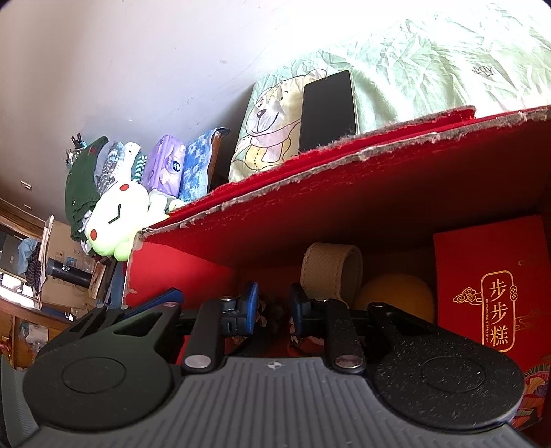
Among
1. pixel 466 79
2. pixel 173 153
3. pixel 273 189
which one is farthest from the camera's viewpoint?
pixel 173 153

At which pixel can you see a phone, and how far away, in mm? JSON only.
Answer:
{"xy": [327, 110], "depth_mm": 290}

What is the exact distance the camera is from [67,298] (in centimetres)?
79.2

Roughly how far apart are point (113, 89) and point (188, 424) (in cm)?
70.2

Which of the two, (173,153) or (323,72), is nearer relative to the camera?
(323,72)

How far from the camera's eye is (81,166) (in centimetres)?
47.4

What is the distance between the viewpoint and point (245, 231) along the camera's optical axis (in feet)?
0.546

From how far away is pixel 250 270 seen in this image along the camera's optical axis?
271 millimetres

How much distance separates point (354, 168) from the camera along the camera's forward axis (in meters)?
0.099

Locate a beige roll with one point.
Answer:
[332, 272]

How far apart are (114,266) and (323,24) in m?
0.715

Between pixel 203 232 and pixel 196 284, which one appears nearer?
pixel 203 232

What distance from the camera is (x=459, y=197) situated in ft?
0.348

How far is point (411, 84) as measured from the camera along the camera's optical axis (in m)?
0.243

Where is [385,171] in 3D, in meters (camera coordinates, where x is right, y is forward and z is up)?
(0.043, 0.099, 0.022)

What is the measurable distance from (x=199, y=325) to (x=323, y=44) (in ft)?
1.565

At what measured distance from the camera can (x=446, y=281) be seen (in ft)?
0.409

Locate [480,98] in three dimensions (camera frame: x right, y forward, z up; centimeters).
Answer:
(20.9, 18.2, 13.2)

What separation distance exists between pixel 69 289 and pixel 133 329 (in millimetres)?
1155
